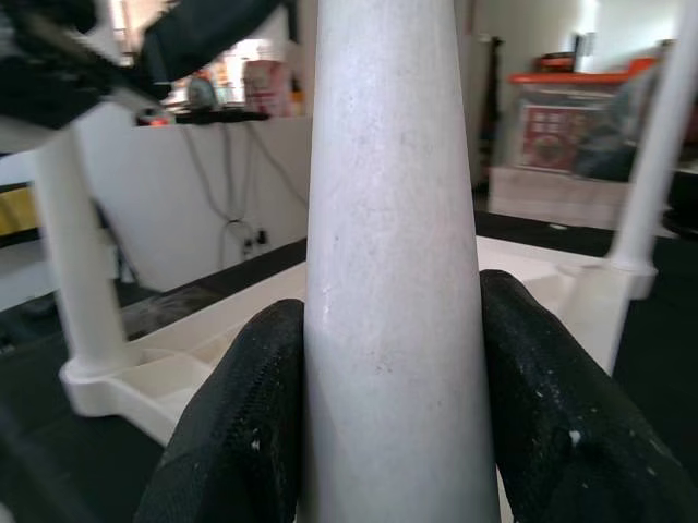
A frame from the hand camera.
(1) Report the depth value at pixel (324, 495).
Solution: Around 7.2 cm.
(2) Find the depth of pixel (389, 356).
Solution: That's 7.3 cm.
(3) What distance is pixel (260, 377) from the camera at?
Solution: Approximately 6.7 cm.
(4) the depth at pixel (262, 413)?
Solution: Depth: 6.2 cm.
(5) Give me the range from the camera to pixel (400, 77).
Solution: It's 8.4 cm away.
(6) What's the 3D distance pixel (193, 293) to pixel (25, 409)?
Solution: roughly 23.4 cm
